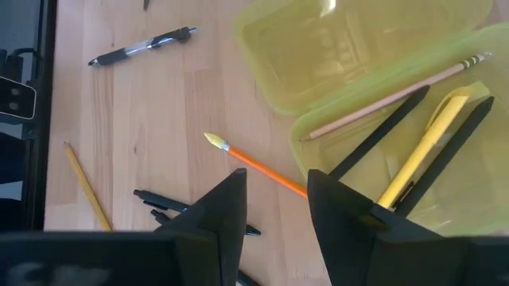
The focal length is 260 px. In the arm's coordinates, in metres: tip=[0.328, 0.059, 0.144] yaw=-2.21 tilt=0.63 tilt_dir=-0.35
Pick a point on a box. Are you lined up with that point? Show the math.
Box: pixel (342, 48)
Going straight down, the gripper lands at: (296, 197)
Gap right in the image ≈ 0.054 m
Gap up in the image ≈ 0.154 m
Image right, in the arm's axes = (cos(yaw), sin(yaw)) = (cos(-2.21), sin(-2.21)) = (-0.597, -0.803)
Image up, in the arm's axes = (-sin(yaw), cos(yaw)) = (0.803, -0.597)
Move = gap right * image right + gap up * image up = 0.054 * (-0.597, -0.803) + 0.154 * (0.803, -0.597) = (0.091, -0.135) m
Target = tip + move = (0.328, 0.059) + (0.091, -0.135) = (0.419, -0.076) m
Distance to move = sqrt(0.091^2 + (-0.135)^2) = 0.163 m
Lined up (within 0.02 m)? 0.163 >= 0.02, so no
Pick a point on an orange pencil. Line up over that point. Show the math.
Orange pencil: pixel (261, 168)
Going straight down, the gripper lands at: (296, 197)
Gap right in the image ≈ -0.033 m
Gap up in the image ≈ 0.028 m
Image right, in the arm's axes = (cos(yaw), sin(yaw)) = (cos(-2.21), sin(-2.21)) = (-0.597, -0.803)
Image up, in the arm's axes = (-sin(yaw), cos(yaw)) = (0.803, -0.597)
Move = gap right * image right + gap up * image up = -0.033 * (-0.597, -0.803) + 0.028 * (0.803, -0.597) = (0.042, 0.010) m
Target = tip + move = (0.328, 0.059) + (0.042, 0.010) = (0.370, 0.069) m
Distance to move = sqrt(0.042^2 + 0.010^2) = 0.043 m
Lined up to begin with (within 0.02 m)? 0.043 >= 0.02, so no
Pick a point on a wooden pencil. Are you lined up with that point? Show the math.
Wooden pencil: pixel (398, 94)
Going straight down, the gripper lands at: (296, 197)
Gap right in the image ≈ 0.102 m
Gap up in the image ≈ 0.096 m
Image right, in the arm's axes = (cos(yaw), sin(yaw)) = (cos(-2.21), sin(-2.21)) = (-0.597, -0.803)
Image up, in the arm's axes = (-sin(yaw), cos(yaw)) = (0.803, -0.597)
Move = gap right * image right + gap up * image up = 0.102 * (-0.597, -0.803) + 0.096 * (0.803, -0.597) = (0.016, -0.139) m
Target = tip + move = (0.328, 0.059) + (0.016, -0.139) = (0.344, -0.080) m
Distance to move = sqrt(0.016^2 + (-0.139)^2) = 0.140 m
Lined up (within 0.02 m)? 0.140 >= 0.02, so no
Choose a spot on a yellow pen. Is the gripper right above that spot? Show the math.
Yellow pen: pixel (421, 151)
Going straight down, the gripper lands at: (296, 197)
Gap right in the image ≈ 0.113 m
Gap up in the image ≈ 0.039 m
Image right, in the arm's axes = (cos(yaw), sin(yaw)) = (cos(-2.21), sin(-2.21)) = (-0.597, -0.803)
Image up, in the arm's axes = (-sin(yaw), cos(yaw)) = (0.803, -0.597)
Move = gap right * image right + gap up * image up = 0.113 * (-0.597, -0.803) + 0.039 * (0.803, -0.597) = (-0.036, -0.114) m
Target = tip + move = (0.328, 0.059) + (-0.036, -0.114) = (0.292, -0.055) m
Distance to move = sqrt((-0.036)^2 + (-0.114)^2) = 0.120 m
Lined up (within 0.02 m)? 0.120 >= 0.02, so no
